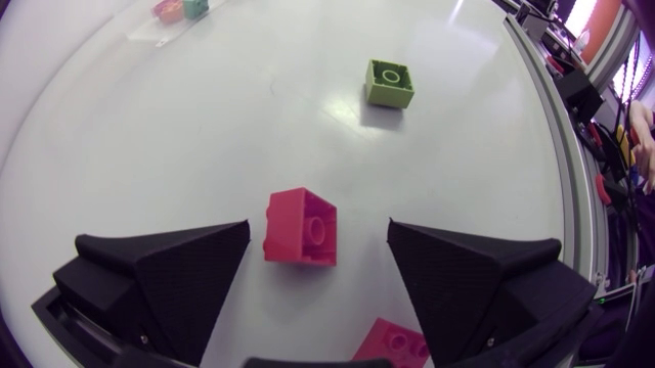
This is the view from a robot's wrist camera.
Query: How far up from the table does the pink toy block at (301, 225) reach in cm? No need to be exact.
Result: 4
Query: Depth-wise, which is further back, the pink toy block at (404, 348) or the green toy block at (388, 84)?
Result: green toy block
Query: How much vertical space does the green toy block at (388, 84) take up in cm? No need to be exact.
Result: 2
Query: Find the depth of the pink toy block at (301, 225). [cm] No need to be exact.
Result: 9
